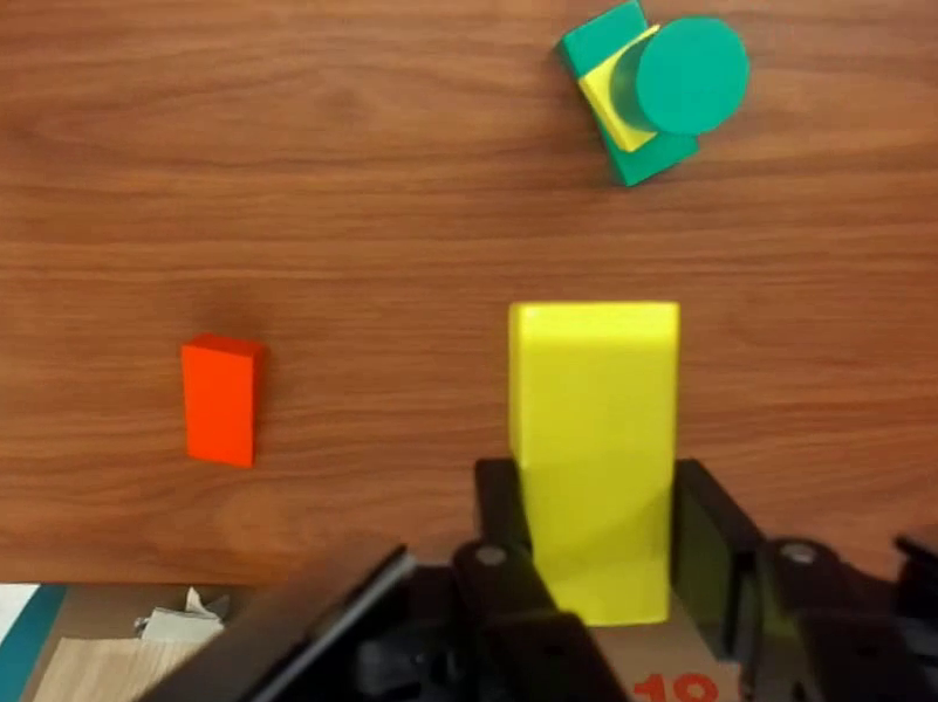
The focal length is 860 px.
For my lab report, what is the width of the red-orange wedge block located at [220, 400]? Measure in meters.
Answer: Approx. 0.033 meters
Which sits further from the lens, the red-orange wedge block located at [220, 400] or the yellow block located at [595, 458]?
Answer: The red-orange wedge block
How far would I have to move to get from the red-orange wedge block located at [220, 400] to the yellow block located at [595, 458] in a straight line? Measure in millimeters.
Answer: Approx. 243 millimeters
